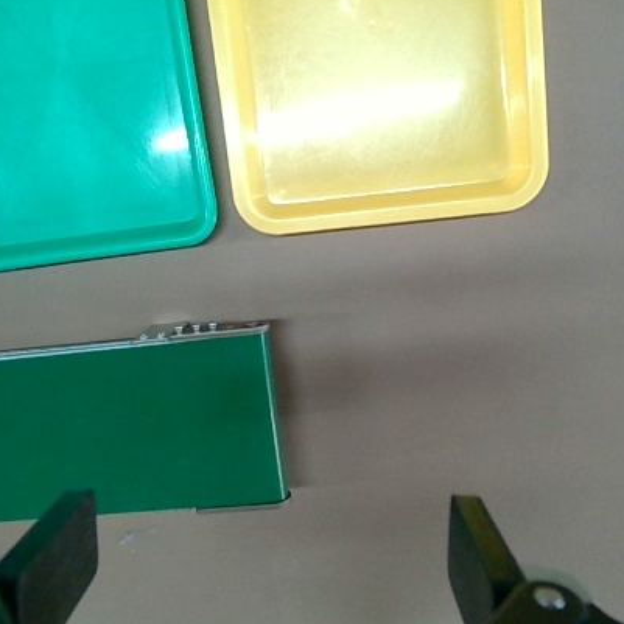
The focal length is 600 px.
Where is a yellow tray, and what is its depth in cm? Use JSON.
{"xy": [378, 38], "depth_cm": 51.0}
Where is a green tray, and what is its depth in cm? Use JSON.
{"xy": [42, 35], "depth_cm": 52.7}
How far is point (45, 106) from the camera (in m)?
0.538
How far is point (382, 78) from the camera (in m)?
0.516
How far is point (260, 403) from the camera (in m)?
0.504
